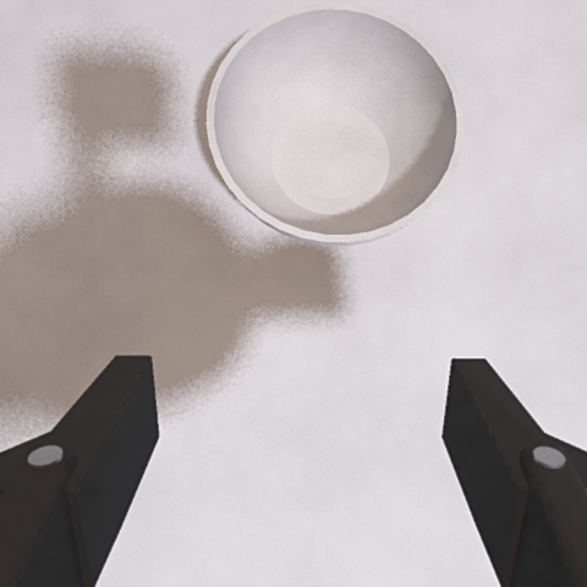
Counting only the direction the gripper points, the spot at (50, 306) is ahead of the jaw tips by 125 millimeters.
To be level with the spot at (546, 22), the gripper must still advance 207 millimeters.
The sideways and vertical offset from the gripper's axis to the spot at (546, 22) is 127 millimeters right and 95 millimeters up.
